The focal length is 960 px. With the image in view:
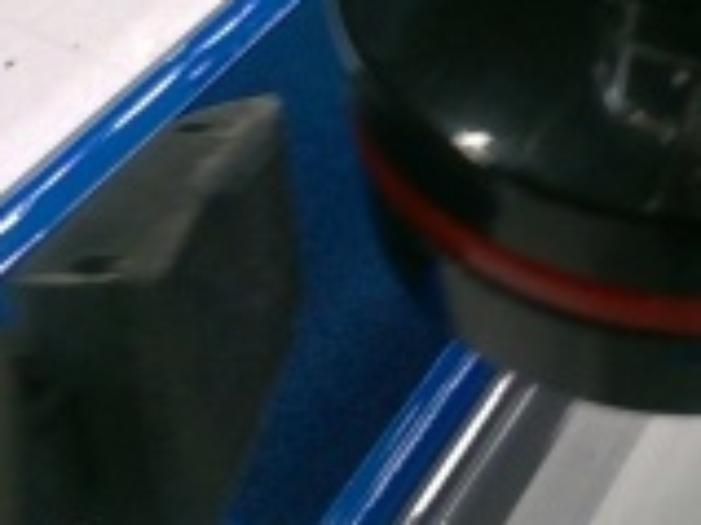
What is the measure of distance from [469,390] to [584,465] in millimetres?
21

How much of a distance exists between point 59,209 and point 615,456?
9.4 centimetres

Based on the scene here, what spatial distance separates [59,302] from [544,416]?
0.311ft

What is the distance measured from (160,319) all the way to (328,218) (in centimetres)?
9.4

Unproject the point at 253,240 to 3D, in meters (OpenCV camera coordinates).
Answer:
(-0.007, -0.002, 0.074)

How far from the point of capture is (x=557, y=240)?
0.186ft

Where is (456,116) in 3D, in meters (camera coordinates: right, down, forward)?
(0.007, -0.009, 0.059)

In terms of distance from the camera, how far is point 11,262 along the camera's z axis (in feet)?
0.515

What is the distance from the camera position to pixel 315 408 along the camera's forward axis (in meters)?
0.133

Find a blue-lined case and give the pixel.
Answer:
[359, 337]

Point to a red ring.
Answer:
(685, 315)

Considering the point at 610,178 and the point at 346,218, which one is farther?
the point at 346,218

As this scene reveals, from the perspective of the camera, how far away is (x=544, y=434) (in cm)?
13.8

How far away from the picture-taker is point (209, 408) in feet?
0.217

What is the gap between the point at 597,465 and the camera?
0.133m

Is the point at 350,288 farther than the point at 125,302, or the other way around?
the point at 350,288

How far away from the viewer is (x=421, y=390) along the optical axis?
13.0cm

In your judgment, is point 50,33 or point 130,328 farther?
point 50,33

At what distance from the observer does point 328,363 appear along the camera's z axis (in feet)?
0.448
